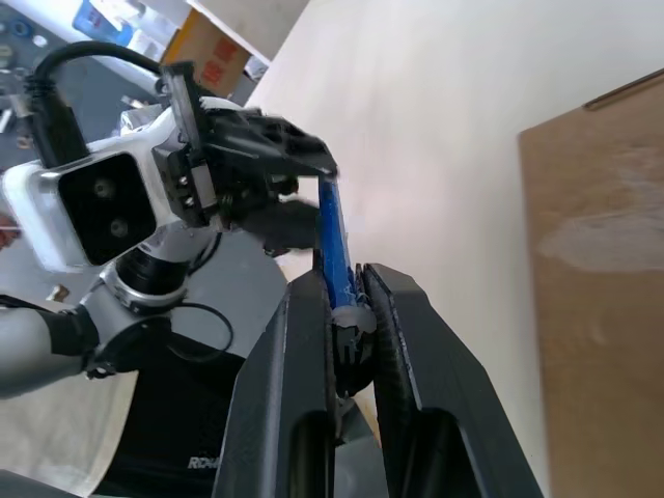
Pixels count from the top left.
Question: Which has more distance from the camera: point (269, 244) or point (40, 336)?
a) point (40, 336)
b) point (269, 244)
Answer: a) point (40, 336)

Question: How much farther away does point (50, 210) sit than point (623, 356)?
a) 22 mm
b) 41 mm
Answer: b) 41 mm

Question: Compute the depth of point (108, 320) in camera coordinates.
a) 316 mm
b) 533 mm
Answer: a) 316 mm

Question: How far does point (40, 336) sit from point (269, 244)?
a) 207 mm
b) 100 mm
c) 48 mm
d) 23 mm
Answer: a) 207 mm

Question: Say the depth of point (641, 231).
a) 125 mm
b) 499 mm
c) 198 mm
d) 314 mm
Answer: a) 125 mm

Question: What's the depth to point (113, 296)?
a) 71 mm
b) 149 mm
c) 315 mm
d) 664 mm
Answer: c) 315 mm

Question: Distance of point (113, 296) relative to point (623, 356)?
a) 319 mm
b) 570 mm
Answer: a) 319 mm

